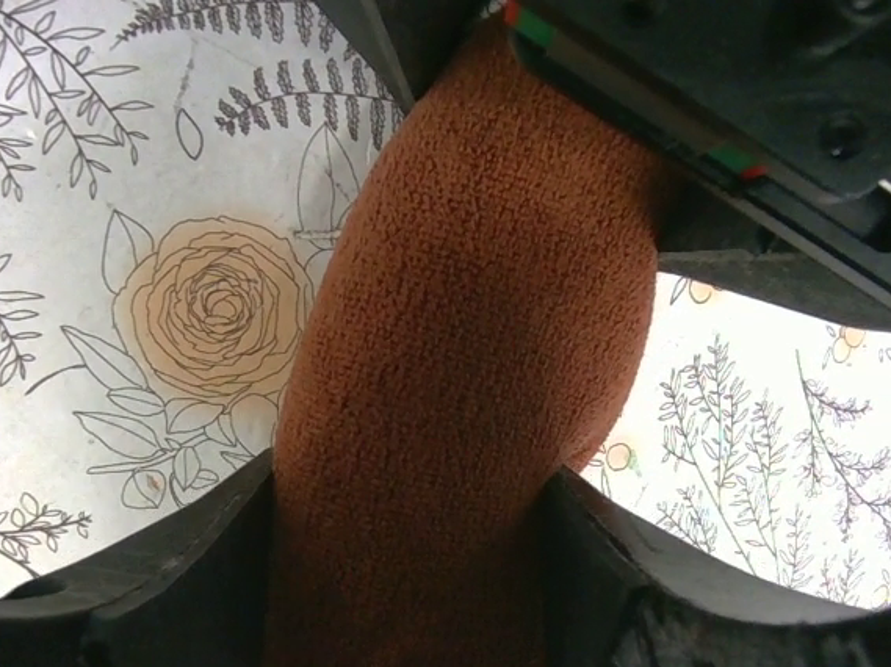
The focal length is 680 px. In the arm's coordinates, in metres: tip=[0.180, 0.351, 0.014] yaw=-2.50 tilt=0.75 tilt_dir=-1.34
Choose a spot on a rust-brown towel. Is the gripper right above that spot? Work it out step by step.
Rust-brown towel: at (464, 368)
Where the gripper would land: (404, 462)
Offset right in the image ≈ -0.003 m
Offset up in the image ≈ 0.027 m
Image right, in the arm's axes = (cos(yaw), sin(yaw)) = (cos(-2.50), sin(-2.50)) = (-0.801, -0.598)
Image up, in the arm's axes = (-sin(yaw), cos(yaw)) = (0.598, -0.801)
Move = offset right * image right + offset up * image up = -0.003 * (-0.801, -0.598) + 0.027 * (0.598, -0.801) = (0.019, -0.020) m
New position = tip + move = (0.180, 0.351) + (0.019, -0.020) = (0.199, 0.331) m
Distance to move = sqrt(0.019^2 + (-0.020)^2) = 0.028 m
Lined up (within 0.02 m)? 0.028 >= 0.02, so no
